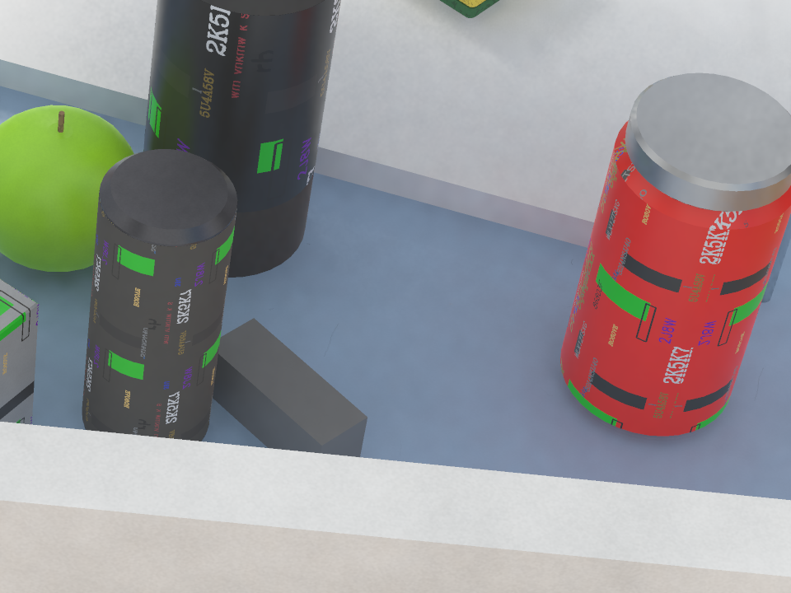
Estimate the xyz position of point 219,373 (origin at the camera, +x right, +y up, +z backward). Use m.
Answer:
(-0.074, -0.032, -1.122)

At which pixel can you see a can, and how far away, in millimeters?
[157,295], 1030 millimeters

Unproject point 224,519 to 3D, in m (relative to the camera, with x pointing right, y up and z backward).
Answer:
(-0.033, -0.043, -0.517)

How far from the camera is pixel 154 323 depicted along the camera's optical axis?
1.04 meters

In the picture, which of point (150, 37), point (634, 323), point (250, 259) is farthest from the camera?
point (150, 37)

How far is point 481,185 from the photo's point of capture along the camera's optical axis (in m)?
1.23

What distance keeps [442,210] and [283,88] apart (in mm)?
148

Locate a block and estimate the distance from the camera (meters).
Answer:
(283, 396), 1.104 meters

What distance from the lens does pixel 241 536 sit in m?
0.52

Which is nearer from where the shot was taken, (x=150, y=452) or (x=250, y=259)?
(x=150, y=452)

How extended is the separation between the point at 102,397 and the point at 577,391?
209 mm

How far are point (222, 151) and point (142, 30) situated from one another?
0.16 metres

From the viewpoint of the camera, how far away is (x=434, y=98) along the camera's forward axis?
1.27 m

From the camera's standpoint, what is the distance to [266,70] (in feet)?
3.62

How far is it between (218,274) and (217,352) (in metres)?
0.05

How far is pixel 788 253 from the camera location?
1.25m

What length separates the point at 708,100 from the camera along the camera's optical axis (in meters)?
1.08

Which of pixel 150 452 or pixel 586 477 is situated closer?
pixel 150 452

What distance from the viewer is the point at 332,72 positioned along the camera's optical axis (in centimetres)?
127.0
